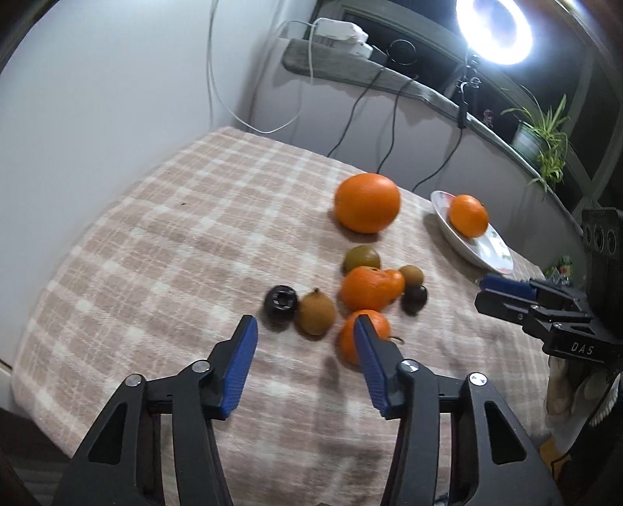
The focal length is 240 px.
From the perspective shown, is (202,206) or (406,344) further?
(202,206)

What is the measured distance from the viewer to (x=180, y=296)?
0.145 metres

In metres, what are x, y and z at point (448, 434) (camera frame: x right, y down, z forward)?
(0.106, 0.131, 0.118)

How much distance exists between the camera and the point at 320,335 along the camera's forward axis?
0.504 feet

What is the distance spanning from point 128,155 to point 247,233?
160 millimetres

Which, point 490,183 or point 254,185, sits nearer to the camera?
point 254,185

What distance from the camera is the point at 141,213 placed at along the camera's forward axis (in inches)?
7.10

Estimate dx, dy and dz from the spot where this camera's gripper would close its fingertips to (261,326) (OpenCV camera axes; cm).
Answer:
(-2.9, 0.9, 1.9)

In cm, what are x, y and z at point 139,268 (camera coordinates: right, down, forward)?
(-12.4, 0.7, 14.6)

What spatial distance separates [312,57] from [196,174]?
0.369 m

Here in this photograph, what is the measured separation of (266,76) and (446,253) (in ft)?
1.650

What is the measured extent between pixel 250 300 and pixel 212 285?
30 millimetres

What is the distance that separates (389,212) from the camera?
229mm

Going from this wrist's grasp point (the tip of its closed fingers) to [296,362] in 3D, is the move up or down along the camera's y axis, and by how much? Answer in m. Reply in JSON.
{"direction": "down", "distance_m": 0.029}

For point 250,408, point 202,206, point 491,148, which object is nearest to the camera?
point 250,408

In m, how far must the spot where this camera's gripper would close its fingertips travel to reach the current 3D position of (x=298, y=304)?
0.023

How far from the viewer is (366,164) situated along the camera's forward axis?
1.754ft

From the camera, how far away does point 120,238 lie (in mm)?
156

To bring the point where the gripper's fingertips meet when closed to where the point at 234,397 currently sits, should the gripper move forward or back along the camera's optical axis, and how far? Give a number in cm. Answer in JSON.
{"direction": "back", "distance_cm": 5.7}

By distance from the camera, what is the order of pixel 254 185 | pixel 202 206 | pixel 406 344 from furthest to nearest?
pixel 254 185 > pixel 202 206 > pixel 406 344

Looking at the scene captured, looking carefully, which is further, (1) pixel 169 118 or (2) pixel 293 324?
(1) pixel 169 118

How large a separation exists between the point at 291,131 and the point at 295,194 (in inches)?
13.05

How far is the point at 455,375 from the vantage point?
15.8 centimetres

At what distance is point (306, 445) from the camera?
10.3 cm

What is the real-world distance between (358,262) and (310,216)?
0.260 feet

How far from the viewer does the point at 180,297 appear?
144 millimetres

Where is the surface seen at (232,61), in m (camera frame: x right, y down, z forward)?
(-0.125, -0.332, 0.286)
